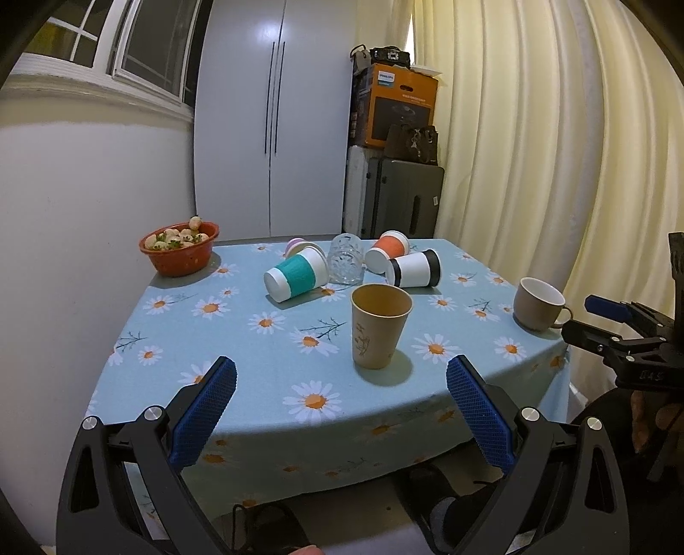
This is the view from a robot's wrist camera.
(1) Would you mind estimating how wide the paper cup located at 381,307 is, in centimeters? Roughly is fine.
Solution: Approx. 6 centimeters.
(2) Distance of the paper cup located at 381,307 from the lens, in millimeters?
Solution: Approx. 321 millimeters.
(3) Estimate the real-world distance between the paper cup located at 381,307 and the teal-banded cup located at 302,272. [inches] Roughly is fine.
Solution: Approx. 6 inches.
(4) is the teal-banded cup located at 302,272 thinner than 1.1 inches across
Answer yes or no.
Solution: No.
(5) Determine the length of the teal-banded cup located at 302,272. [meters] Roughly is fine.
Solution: Approx. 0.11 meters.
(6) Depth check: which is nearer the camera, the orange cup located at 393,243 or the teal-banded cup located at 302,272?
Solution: The teal-banded cup.
